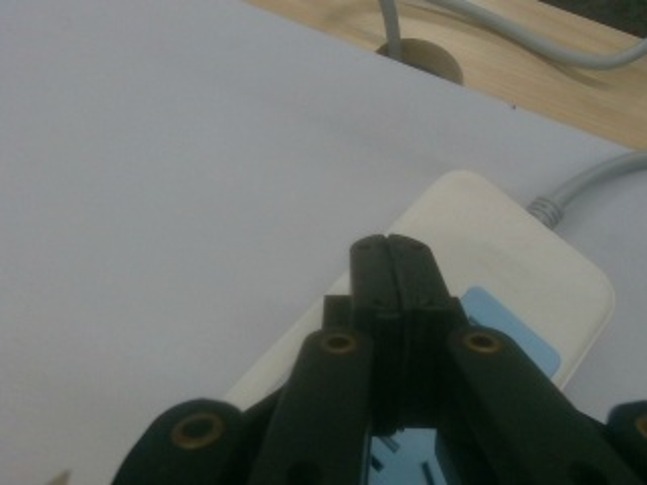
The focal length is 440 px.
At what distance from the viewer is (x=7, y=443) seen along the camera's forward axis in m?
0.14

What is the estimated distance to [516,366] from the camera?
2.50 inches

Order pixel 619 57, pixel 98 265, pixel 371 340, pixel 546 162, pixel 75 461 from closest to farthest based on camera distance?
pixel 371 340 → pixel 75 461 → pixel 98 265 → pixel 546 162 → pixel 619 57

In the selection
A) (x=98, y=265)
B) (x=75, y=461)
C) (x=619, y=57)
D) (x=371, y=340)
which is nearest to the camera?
(x=371, y=340)

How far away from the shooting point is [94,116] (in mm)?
186

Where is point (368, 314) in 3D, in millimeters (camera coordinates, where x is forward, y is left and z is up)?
(78, -8, -13)

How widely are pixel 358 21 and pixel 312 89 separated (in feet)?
0.23

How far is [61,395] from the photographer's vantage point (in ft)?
0.49

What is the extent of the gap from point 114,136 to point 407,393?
0.527 feet

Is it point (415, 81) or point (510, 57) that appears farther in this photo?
point (510, 57)

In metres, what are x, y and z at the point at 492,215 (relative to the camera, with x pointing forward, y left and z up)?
(0.144, -0.056, 0.009)

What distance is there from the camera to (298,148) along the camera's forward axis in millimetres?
184

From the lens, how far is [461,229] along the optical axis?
5.57 inches

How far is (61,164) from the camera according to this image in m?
0.18

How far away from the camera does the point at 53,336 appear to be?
0.15 meters

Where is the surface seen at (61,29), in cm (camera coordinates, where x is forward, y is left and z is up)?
(20.0, 11.6, 9.5)

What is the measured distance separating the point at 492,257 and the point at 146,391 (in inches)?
4.80

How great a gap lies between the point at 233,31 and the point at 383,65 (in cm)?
7.1

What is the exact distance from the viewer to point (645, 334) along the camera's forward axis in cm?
16.0

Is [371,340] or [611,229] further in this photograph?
[611,229]

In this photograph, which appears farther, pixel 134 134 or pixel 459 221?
pixel 134 134

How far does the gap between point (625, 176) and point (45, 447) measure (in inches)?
9.55

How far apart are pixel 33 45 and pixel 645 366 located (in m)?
0.28
